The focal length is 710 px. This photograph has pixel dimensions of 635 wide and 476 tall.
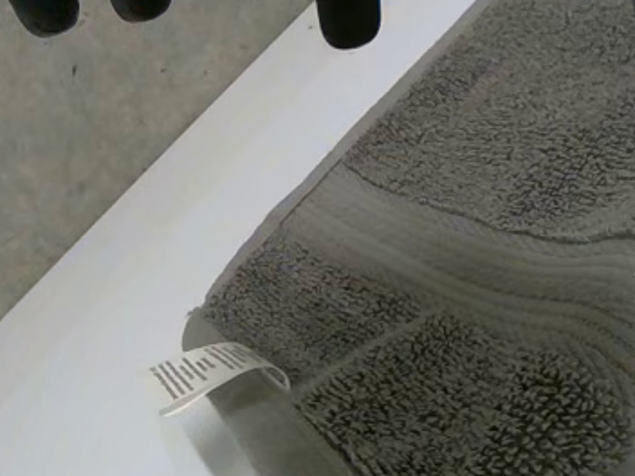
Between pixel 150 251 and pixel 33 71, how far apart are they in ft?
0.608

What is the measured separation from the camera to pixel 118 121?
0.605 meters

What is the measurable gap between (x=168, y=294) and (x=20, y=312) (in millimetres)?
191

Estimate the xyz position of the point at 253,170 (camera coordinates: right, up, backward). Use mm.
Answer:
(-46, 49, -512)

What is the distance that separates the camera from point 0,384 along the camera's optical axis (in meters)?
0.495

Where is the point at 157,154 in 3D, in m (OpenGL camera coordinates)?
(-0.139, 0.074, -0.624)

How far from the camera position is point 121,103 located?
0.603 meters

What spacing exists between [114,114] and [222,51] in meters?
0.110

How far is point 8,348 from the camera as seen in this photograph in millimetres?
538

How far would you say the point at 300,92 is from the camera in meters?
0.550

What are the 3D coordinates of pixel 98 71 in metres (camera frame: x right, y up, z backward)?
(-0.181, 0.139, -0.589)

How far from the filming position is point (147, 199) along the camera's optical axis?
582 millimetres

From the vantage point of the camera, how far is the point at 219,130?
1.931 ft

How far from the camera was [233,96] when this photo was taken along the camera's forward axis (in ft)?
2.024

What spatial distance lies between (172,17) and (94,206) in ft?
0.573

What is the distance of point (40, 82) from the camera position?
0.573m

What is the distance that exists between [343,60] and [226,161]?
11.9cm

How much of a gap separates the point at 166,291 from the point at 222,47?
26.3 cm
